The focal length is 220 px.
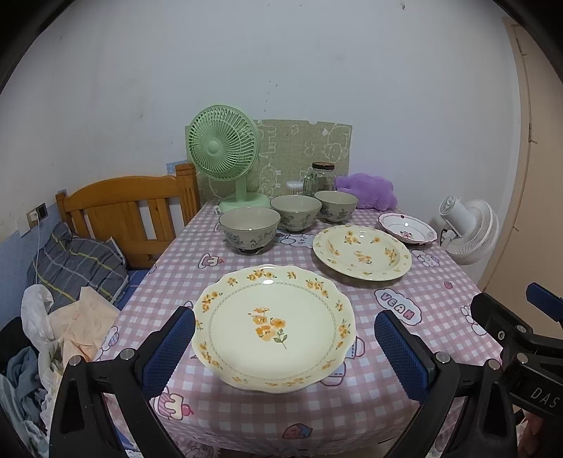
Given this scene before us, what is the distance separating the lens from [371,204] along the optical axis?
0.682m

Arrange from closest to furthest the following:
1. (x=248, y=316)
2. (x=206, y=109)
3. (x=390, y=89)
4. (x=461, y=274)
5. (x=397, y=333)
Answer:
(x=397, y=333) < (x=248, y=316) < (x=461, y=274) < (x=206, y=109) < (x=390, y=89)

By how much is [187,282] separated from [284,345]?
0.215 metres

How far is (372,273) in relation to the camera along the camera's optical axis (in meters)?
0.337

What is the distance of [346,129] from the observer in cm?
65.2

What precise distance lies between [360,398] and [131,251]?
1.077 meters

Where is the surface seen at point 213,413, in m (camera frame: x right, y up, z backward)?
(-0.076, -0.181, -0.173)

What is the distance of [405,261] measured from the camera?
36.8cm

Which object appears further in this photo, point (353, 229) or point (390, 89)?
point (390, 89)

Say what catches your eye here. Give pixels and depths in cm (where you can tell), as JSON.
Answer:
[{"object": "cream scalloped plate", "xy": [273, 327], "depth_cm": 27.9}, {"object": "deeper cream floral plate", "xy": [362, 252], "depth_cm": 44.6}, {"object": "purple plush", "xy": [368, 192], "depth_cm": 66.7}, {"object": "green desk fan", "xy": [225, 158], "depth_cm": 50.6}, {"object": "glass jar", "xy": [322, 175]}, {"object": "small white plate", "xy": [408, 227], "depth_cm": 56.0}]

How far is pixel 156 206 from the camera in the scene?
2.492ft

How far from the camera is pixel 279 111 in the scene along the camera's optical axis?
2.049 ft

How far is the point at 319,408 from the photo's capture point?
18.4cm

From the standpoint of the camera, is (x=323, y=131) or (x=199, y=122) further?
(x=323, y=131)

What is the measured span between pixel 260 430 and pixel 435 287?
391 mm

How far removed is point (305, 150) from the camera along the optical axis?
2.285ft

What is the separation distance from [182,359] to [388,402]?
0.847ft

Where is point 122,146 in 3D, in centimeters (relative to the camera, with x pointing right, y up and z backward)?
(-66.6, 41.3, -63.8)
